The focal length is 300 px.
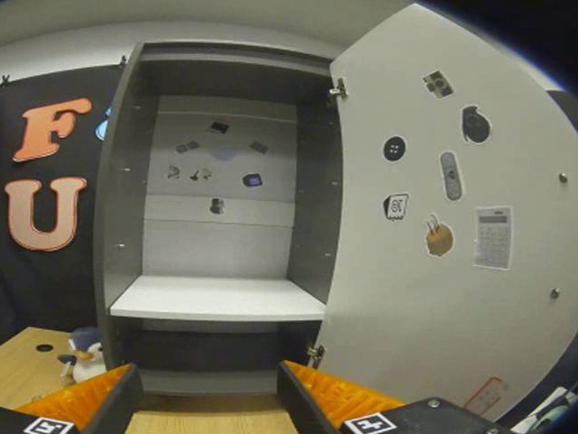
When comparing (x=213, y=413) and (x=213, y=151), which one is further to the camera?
(x=213, y=151)

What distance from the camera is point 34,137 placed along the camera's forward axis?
0.60 metres

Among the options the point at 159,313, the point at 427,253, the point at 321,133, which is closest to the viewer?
the point at 427,253

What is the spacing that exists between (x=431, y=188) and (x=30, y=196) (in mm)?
990

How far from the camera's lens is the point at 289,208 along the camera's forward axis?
0.75 m

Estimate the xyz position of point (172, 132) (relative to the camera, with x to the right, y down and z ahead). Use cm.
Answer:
(-27.4, -25.2, 65.1)

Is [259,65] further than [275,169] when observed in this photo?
No

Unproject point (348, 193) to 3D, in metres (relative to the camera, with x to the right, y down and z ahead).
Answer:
(0.092, -0.042, 0.432)

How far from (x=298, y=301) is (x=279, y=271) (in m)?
0.21

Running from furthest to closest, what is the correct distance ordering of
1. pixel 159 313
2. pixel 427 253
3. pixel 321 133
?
pixel 321 133 → pixel 159 313 → pixel 427 253

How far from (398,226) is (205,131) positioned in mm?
553

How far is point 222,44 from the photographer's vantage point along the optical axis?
444 mm

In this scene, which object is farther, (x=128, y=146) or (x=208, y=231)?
(x=208, y=231)

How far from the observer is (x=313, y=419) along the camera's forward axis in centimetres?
8.3

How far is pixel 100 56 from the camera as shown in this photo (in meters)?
0.66

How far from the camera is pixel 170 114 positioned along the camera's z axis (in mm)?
647

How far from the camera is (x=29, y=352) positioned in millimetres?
476

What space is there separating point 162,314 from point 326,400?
1.303 feet

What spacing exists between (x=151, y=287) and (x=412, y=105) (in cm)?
59.2

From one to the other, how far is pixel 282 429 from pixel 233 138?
779 mm

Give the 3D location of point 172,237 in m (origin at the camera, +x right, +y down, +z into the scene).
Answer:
(-0.285, 0.055, 0.660)

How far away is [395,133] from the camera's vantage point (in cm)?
31.9

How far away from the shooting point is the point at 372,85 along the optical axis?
353 millimetres
